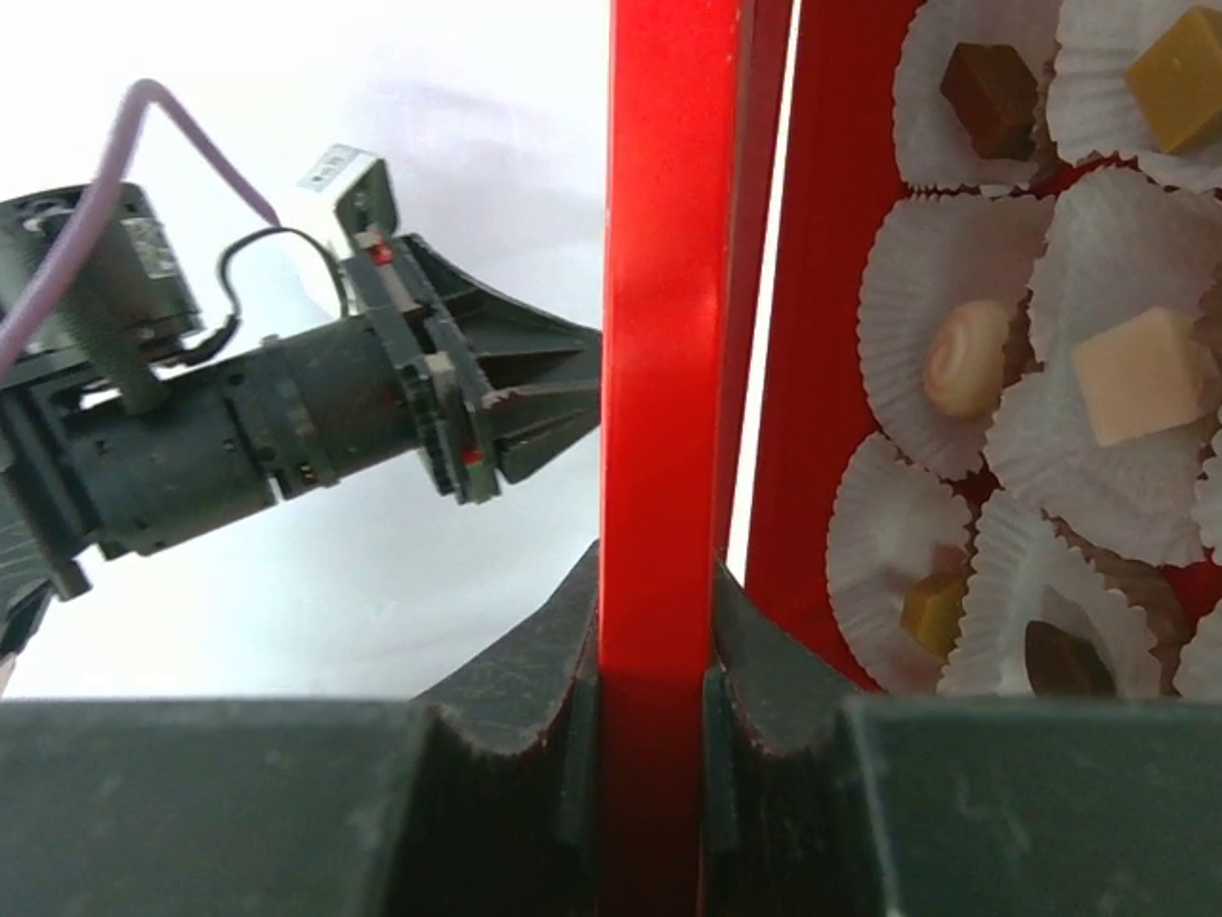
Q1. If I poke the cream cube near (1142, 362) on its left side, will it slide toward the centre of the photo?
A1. no

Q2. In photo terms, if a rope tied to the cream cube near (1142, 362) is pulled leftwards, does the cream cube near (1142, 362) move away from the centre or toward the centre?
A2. toward the centre

